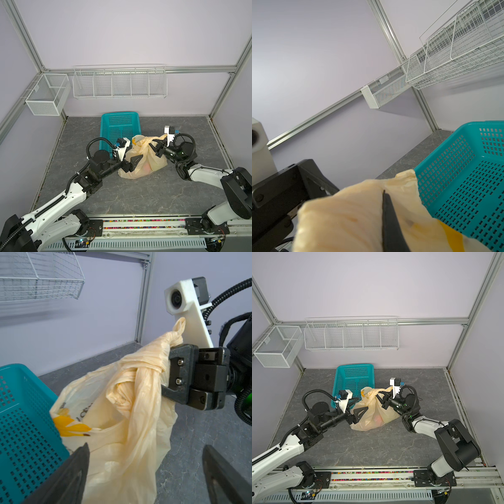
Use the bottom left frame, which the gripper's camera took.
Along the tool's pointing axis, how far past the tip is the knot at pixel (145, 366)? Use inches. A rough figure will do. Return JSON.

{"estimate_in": 2}

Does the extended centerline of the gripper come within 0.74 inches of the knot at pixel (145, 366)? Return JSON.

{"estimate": false}

